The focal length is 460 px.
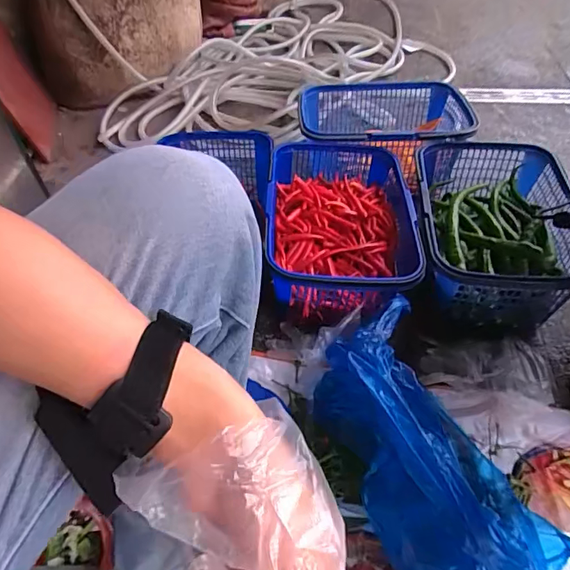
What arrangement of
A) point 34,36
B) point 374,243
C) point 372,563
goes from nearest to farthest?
point 372,563 → point 374,243 → point 34,36

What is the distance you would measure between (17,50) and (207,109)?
0.503 metres

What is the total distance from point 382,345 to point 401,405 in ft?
0.266

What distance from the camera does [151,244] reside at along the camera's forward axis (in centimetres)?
27.8

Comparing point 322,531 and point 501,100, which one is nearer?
point 322,531

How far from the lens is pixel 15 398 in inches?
10.68

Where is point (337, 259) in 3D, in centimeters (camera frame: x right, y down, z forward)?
(8.4, -4.3, 74.7)

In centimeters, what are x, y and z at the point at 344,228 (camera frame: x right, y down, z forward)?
(9.6, -9.3, 75.7)

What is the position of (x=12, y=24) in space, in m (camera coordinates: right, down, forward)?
(-0.664, -0.636, 1.069)

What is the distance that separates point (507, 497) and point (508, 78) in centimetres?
113.6

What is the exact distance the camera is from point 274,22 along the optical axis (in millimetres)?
1392

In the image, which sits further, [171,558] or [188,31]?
[188,31]

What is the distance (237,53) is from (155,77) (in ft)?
0.844

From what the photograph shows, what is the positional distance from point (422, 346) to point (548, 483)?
0.235 metres

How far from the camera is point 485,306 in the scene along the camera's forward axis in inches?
28.02

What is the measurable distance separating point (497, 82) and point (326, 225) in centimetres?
90.1

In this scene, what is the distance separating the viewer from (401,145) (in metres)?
0.843

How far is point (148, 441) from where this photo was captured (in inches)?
8.94

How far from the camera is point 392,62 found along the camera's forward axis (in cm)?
128.9

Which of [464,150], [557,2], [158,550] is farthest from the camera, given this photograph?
[557,2]

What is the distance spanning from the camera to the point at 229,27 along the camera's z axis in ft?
4.578

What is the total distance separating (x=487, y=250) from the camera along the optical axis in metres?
0.752
